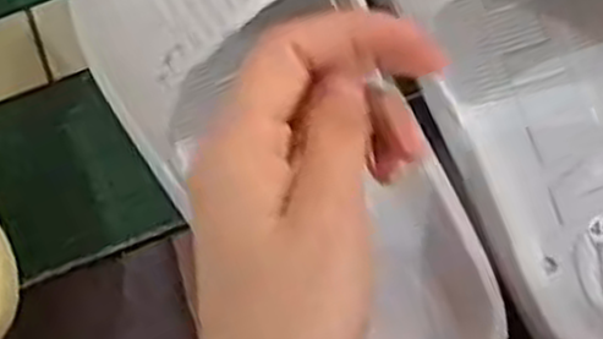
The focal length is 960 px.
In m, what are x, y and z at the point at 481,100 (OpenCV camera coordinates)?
(0.078, -0.029, 0.411)

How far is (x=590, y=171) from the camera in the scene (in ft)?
1.328

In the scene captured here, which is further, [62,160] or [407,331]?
[62,160]

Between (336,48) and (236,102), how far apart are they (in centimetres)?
3.5

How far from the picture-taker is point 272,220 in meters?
0.277

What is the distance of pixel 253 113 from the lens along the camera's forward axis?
0.283 meters

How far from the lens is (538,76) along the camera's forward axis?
41.4 centimetres

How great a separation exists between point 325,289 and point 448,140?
6.24 inches

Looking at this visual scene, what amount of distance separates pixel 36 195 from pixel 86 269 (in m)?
0.039

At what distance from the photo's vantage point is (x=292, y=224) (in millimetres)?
278

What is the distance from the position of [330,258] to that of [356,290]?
0.040ft

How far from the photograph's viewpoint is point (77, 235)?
1.435 ft

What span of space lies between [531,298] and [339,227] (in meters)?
0.143

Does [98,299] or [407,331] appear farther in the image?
[98,299]

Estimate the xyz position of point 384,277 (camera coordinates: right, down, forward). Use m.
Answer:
(0.035, 0.044, 0.399)

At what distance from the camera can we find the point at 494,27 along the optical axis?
41.6cm

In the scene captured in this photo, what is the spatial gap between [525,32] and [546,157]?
0.186 ft

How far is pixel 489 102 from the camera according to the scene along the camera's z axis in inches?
16.17

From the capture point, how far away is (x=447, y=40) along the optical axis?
1.343 feet

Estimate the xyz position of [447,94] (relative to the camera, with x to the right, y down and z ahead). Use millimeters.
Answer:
(62, -31, 403)
